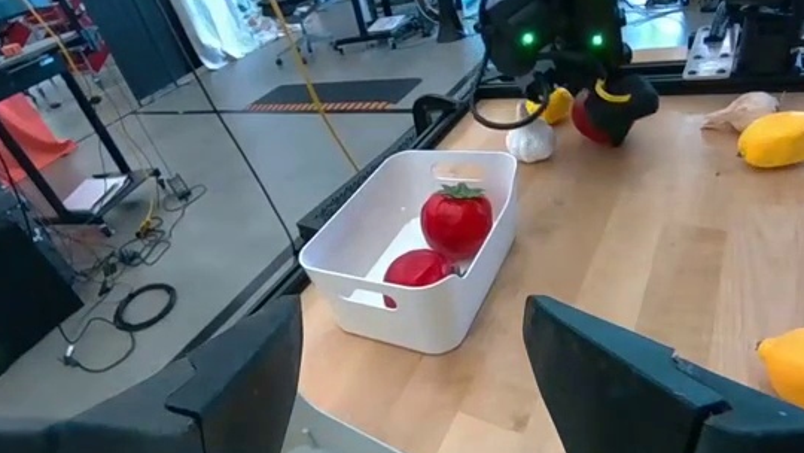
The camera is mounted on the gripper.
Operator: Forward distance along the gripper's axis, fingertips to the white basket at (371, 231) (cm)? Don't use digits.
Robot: thirty-seven centimetres
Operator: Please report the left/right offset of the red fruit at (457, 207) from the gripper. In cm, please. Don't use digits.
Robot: six centimetres to the right
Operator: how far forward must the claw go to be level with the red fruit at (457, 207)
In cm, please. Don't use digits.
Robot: thirty centimetres
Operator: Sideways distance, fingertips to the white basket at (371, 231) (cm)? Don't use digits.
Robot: one centimetre to the left
